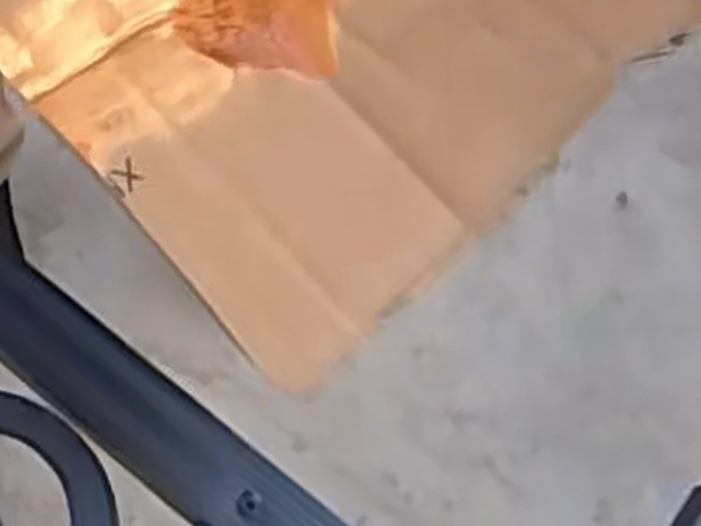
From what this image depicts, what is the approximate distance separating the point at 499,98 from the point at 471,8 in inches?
1.01

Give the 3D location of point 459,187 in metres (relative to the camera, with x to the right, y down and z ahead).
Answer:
(0.026, -0.019, 0.294)

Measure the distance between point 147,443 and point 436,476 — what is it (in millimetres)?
666

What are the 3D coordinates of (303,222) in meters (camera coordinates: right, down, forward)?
(-0.012, -0.010, 0.292)

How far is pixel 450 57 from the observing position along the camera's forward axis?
0.30m

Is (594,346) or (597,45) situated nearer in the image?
(597,45)

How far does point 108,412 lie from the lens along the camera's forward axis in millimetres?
424

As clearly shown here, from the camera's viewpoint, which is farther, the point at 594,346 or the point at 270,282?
the point at 594,346

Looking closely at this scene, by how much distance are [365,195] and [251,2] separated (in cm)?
5.9

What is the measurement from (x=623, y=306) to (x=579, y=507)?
0.19m

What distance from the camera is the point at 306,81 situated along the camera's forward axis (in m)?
0.30

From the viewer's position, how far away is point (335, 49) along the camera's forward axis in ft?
0.99

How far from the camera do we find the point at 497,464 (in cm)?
107.6

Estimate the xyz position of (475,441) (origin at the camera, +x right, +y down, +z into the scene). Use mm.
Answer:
(106, 154, 1076)

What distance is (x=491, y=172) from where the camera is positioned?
29.5cm

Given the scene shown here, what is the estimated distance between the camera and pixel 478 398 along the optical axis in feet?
3.55

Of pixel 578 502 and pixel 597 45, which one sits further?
pixel 578 502

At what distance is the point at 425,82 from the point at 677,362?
34.73 inches

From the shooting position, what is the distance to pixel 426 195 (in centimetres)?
29.3

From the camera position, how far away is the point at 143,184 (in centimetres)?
28.4
